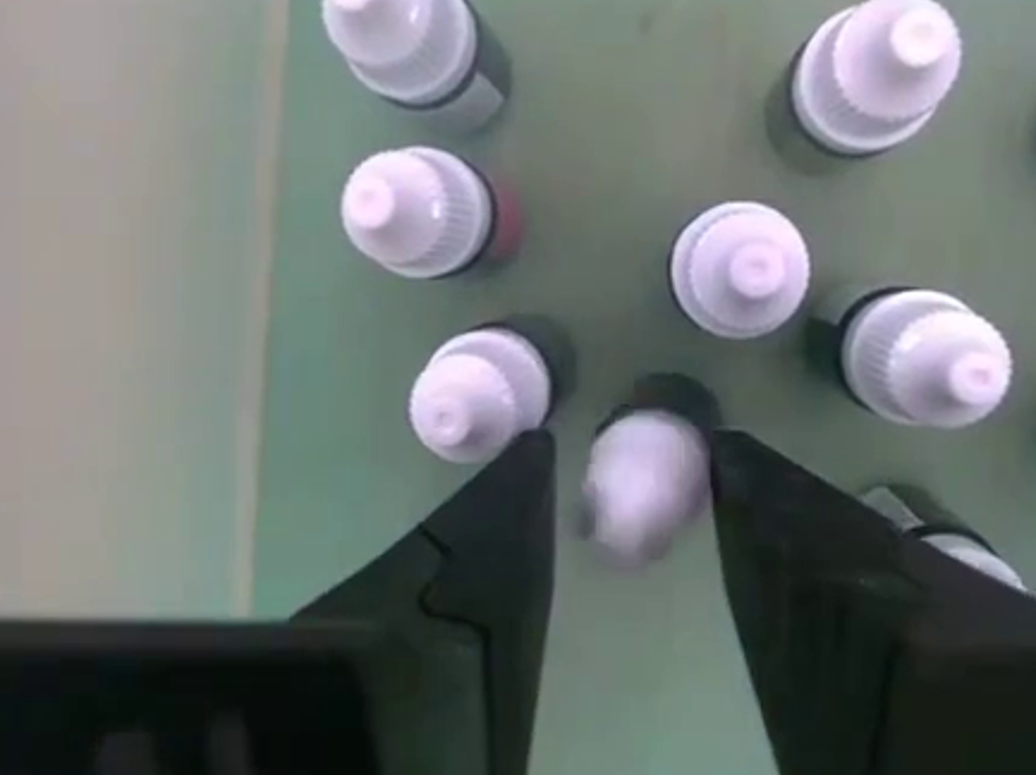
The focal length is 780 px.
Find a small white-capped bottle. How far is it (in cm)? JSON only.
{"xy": [740, 266], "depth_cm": 9.2}
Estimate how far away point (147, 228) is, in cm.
14.7
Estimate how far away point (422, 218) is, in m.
0.10
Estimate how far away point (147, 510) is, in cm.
15.4
